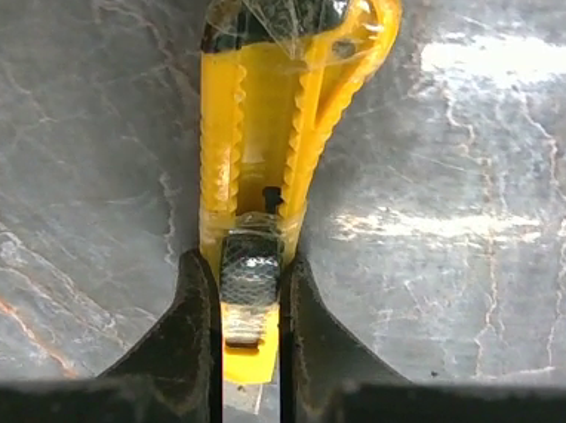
Out of the spot at (440, 11) and the spot at (503, 413), which one is the farther away?
Options: the spot at (503, 413) | the spot at (440, 11)
the spot at (440, 11)
Out of the spot at (215, 268) and the spot at (298, 340), which one is the farther away?
Options: the spot at (215, 268) | the spot at (298, 340)
the spot at (215, 268)
What's the camera's distance to the spot at (360, 108)?
Options: 21.5 centimeters | 11.8 centimeters
11.8 centimeters
Please give distance of the spot at (440, 11) from the yellow knife at (288, 129).
Options: 3.5 centimeters | 15.3 centimeters | 7.3 centimeters | 32.2 centimeters
3.5 centimeters
Depth estimate for the yellow knife at (288, 129), please.
Options: 2.4 centimeters | 5.2 centimeters | 11.2 centimeters | 1.1 centimeters
11.2 centimeters
Is the spot at (554, 135) nearer than 4.8 centimeters to the camera or not?
Options: No | Yes
No
